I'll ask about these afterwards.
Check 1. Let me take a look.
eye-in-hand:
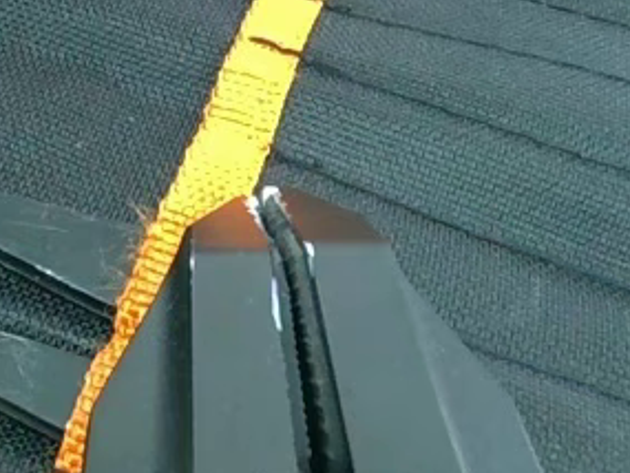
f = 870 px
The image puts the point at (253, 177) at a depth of 113 mm.
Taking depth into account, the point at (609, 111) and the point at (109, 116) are 69 mm apart.
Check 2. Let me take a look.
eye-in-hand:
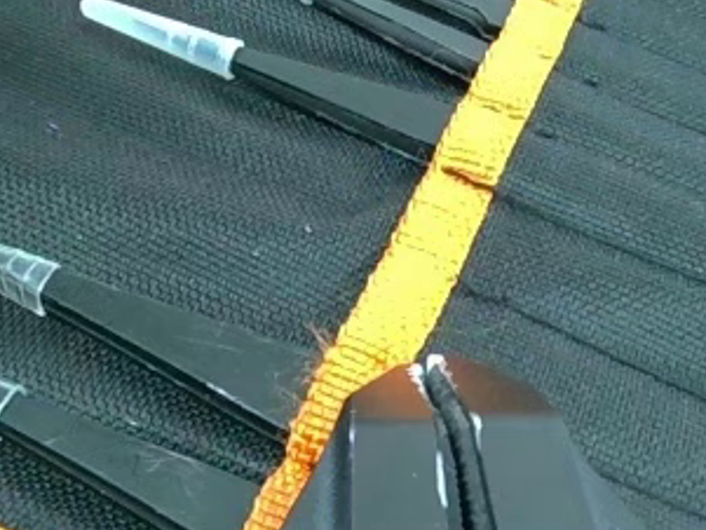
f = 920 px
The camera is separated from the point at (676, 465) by 105 mm.
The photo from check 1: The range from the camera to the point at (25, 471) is 93 mm.
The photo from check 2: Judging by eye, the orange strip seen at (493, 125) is 130 mm from the camera.
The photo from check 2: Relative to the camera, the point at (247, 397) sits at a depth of 105 mm.
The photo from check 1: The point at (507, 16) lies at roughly 138 mm from the camera.
